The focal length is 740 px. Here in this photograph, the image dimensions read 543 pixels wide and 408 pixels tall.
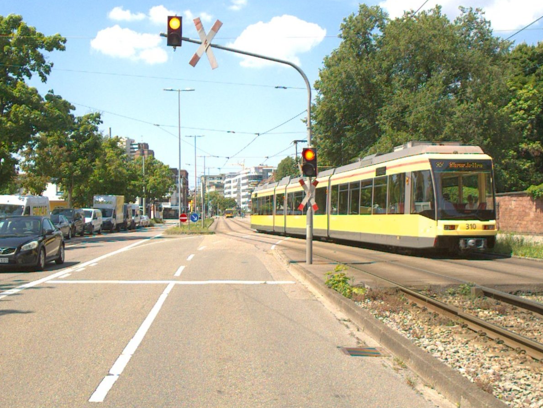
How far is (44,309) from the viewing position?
37.5 feet

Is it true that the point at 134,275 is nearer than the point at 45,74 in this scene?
Yes

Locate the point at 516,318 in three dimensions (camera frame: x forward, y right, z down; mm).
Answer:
(11063, 3617, 1606)

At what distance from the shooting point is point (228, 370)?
7.19 metres

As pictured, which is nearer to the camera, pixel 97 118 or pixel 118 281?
pixel 118 281

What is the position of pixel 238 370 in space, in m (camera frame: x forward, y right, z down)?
(7.19, -0.32, 1.55)

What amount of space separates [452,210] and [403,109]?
153 feet

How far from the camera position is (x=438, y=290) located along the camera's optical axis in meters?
14.2

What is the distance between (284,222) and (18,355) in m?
36.4

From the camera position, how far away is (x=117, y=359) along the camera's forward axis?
7617 millimetres

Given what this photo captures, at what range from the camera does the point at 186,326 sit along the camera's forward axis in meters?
9.99

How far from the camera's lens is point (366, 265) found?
19.6m

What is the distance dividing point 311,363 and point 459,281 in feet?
25.9

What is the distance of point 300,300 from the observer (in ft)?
43.2

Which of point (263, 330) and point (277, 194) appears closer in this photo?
point (263, 330)

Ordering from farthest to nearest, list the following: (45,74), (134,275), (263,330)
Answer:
(45,74) → (134,275) → (263,330)

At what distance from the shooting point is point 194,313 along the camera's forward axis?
11.4m

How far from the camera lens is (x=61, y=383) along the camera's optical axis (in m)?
6.56

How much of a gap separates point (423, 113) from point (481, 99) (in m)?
6.59

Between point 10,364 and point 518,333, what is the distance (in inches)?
221

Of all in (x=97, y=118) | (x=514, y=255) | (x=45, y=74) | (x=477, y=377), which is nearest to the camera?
(x=477, y=377)

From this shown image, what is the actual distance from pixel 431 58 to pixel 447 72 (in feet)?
10.3

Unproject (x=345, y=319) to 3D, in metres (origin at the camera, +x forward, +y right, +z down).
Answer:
(11.03, 1.11, 1.63)
